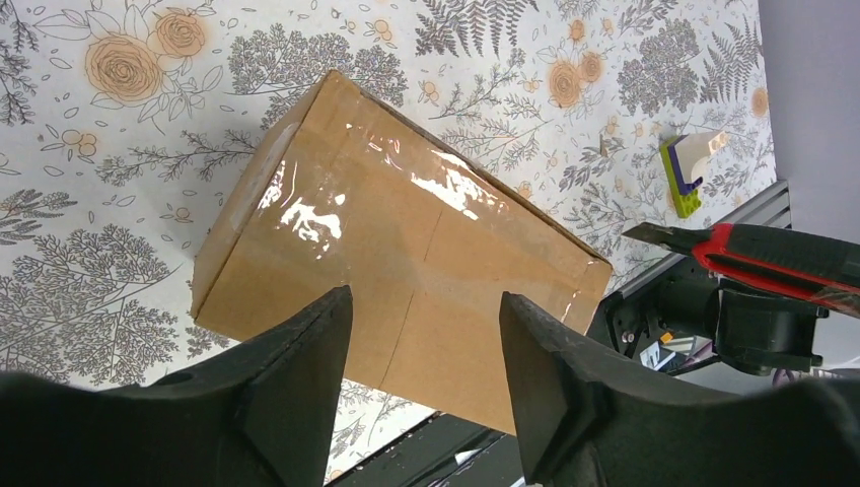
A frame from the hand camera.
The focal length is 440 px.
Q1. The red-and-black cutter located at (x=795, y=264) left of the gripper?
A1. No.

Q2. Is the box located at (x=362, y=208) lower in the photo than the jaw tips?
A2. No.

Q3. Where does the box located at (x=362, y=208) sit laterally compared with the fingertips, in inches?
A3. Left by 1.0 in.

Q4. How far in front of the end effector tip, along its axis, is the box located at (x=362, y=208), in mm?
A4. 47 mm.

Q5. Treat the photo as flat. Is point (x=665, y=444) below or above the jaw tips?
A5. Below.

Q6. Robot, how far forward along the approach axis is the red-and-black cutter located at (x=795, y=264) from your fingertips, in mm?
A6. 16 mm.

